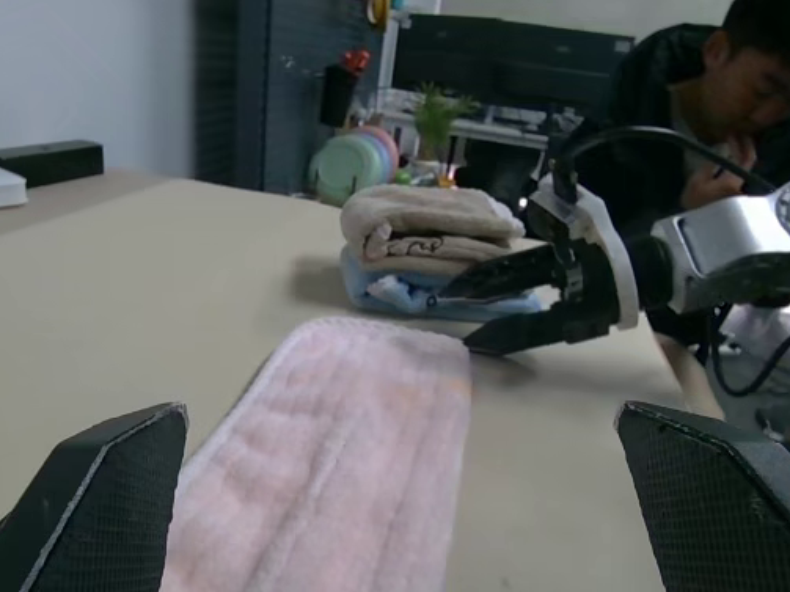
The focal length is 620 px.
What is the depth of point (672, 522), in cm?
8.5
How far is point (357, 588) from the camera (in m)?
0.233
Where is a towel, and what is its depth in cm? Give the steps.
Location: (424, 230)
Edges: (342, 226), (519, 237)
Size in pixels = √((519 - 342)² + (237 - 226)²) = 177 px
Physical size ≈ 14.3 cm
Depth = focal length · physical size / size in pixels = 620 · 14.3 / 177 = 50.1 cm
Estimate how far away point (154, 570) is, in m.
0.087
